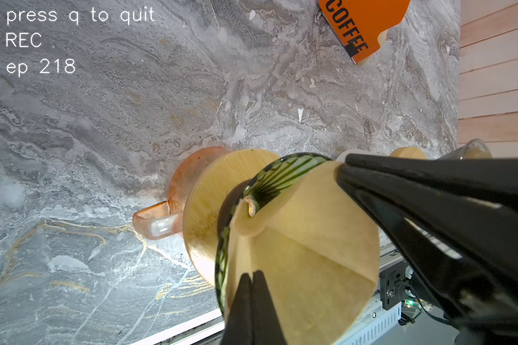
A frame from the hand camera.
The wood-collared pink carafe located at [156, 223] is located 8.3 centimeters from the end effector's fingertips.
